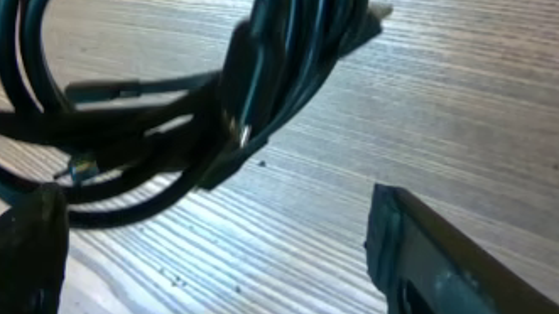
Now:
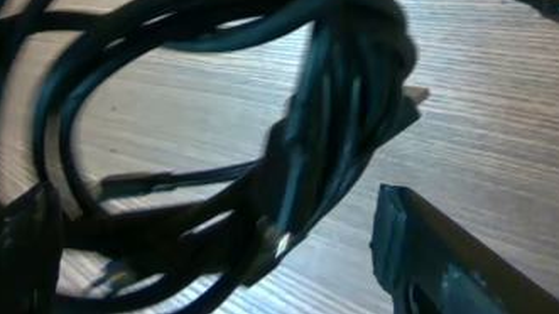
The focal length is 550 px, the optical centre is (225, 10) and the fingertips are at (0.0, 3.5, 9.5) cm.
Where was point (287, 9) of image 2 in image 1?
out of view
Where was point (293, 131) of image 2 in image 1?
[259, 26]
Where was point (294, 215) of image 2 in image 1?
[254, 110]
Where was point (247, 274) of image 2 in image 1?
[207, 172]
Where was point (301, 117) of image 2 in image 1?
[267, 13]
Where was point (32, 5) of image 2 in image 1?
out of view
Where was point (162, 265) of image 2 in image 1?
[126, 159]
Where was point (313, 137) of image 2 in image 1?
[278, 35]
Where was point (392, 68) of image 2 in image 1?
out of view
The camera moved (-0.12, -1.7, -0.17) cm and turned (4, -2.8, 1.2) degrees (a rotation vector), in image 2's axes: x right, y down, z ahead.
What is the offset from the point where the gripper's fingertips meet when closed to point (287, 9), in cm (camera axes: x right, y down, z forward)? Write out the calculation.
Match in image 1: out of view, so can't triangulate
Depth ~ 11.6 cm
Right of the camera = (x - centre x) * depth / focal length = (287 - 225) * 11.6 / 550 = 1.3 cm
Down from the camera = (y - centre y) * depth / focal length = (9 - 10) * 11.6 / 550 = 0.0 cm
Offset = (right, down, depth) - fingertips = (1.3, 0.0, 11.6) - (0.0, 3.5, 9.5) = (1.3, -3.5, 2.1) cm
Between the fingers? no
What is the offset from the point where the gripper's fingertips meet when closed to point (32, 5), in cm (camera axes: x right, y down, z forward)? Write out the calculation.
Match in image 1: out of view, so can't triangulate
Depth ~ 12.8 cm
Right of the camera = (x - centre x) * depth / focal length = (32 - 225) * 12.8 / 550 = -4.5 cm
Down from the camera = (y - centre y) * depth / focal length = (5 - 10) * 12.8 / 550 = -0.1 cm
Offset = (right, down, depth) - fingertips = (-4.5, -0.1, 12.8) - (0.0, 3.5, 9.5) = (-4.5, -3.6, 3.3) cm
Between the fingers? no
